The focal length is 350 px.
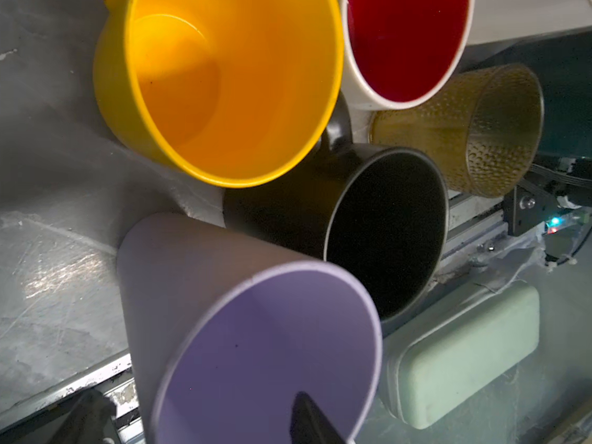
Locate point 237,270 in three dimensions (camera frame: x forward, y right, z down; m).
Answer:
(0.105, -0.018, 0.014)

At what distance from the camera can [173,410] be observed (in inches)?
5.41

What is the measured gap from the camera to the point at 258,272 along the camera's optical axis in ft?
0.330

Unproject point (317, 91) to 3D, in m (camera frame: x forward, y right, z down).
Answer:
(0.140, 0.006, -0.047)

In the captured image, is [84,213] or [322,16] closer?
[322,16]

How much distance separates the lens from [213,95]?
0.195 meters

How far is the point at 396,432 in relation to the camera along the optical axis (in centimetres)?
40.6

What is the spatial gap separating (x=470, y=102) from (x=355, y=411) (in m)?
0.171

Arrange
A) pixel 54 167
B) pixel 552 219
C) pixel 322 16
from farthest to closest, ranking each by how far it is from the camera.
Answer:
pixel 552 219 > pixel 54 167 > pixel 322 16

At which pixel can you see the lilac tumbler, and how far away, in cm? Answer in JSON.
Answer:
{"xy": [259, 386], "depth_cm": 16.5}

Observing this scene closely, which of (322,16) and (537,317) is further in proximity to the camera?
(537,317)

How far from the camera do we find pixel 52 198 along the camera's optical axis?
0.536 ft

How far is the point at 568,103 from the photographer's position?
27.4 cm

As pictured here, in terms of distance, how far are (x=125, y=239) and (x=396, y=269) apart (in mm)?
155

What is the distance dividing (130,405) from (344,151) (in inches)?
7.93

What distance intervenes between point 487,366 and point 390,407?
92mm

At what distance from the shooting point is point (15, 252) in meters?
0.157

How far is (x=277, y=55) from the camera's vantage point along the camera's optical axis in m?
0.154
